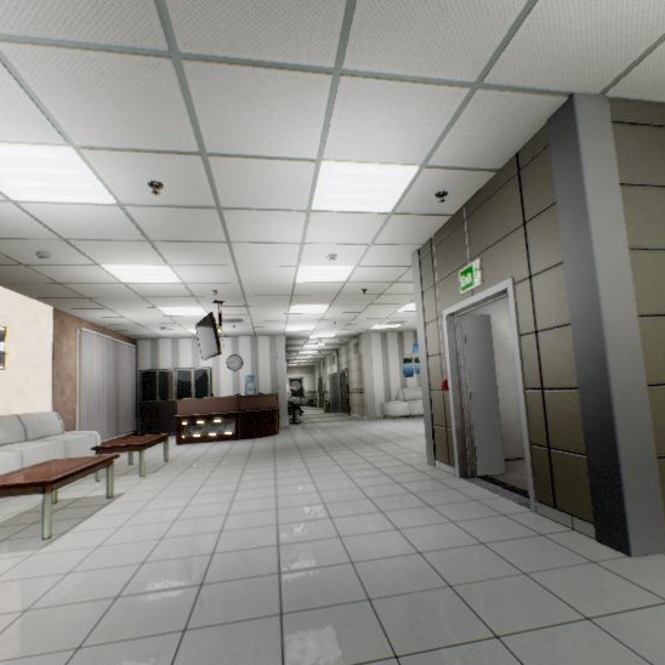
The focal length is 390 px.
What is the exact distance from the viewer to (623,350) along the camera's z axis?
8.64 ft

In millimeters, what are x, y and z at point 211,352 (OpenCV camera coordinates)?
(-2545, 442, 8329)

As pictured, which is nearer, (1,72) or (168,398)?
(1,72)

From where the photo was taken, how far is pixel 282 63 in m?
2.58

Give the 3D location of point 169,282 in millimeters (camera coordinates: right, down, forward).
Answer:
(-2905, -884, 7112)

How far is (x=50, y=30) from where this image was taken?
231 cm

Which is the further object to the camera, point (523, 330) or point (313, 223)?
point (313, 223)

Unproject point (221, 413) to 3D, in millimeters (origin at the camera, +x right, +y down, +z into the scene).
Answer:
(-2923, 2156, 10316)

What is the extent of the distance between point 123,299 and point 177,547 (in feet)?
20.6

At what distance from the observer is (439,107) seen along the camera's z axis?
118 inches

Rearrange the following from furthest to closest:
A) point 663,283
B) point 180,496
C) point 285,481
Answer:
1. point 285,481
2. point 180,496
3. point 663,283

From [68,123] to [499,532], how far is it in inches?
179

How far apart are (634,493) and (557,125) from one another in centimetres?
277

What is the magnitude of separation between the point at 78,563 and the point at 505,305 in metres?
6.10

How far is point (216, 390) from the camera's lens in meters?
13.7

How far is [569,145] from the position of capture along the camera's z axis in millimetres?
2931

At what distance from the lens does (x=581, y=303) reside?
2819mm

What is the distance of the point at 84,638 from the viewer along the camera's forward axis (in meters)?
2.00

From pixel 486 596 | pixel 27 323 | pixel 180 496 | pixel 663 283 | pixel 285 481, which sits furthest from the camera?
pixel 27 323

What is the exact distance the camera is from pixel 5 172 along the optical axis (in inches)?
143

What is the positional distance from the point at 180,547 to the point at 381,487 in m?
2.36

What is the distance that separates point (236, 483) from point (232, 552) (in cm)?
245

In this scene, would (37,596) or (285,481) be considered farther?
(285,481)
